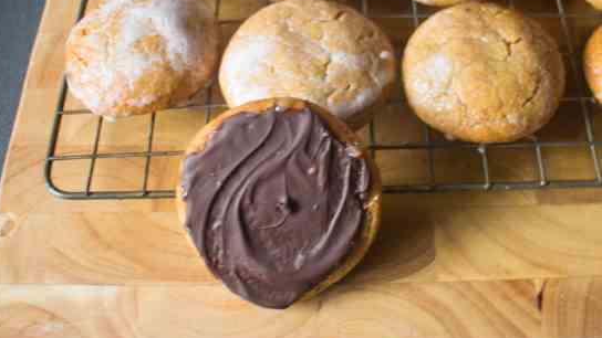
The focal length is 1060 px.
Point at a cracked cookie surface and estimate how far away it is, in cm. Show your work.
Location: (310, 60)
Edges: (226, 51), (394, 66)
Apparent span = √((394 - 226)² + (66 - 51)²) = 169 px
Real span ≈ 6.8 cm
Depth = focal length × real span / apparent span = 1060 × 6.8 / 169 = 42.7 cm
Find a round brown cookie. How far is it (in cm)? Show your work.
Location: (278, 200)
Edges: (225, 114), (331, 284)
Apparent span = √((331 - 225)² + (284 - 114)²) = 200 px
Real span ≈ 7.4 cm
Depth = focal length × real span / apparent span = 1060 × 7.4 / 200 = 39.2 cm
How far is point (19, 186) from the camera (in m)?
0.431
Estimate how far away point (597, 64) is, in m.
0.430
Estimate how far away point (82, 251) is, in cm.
41.3
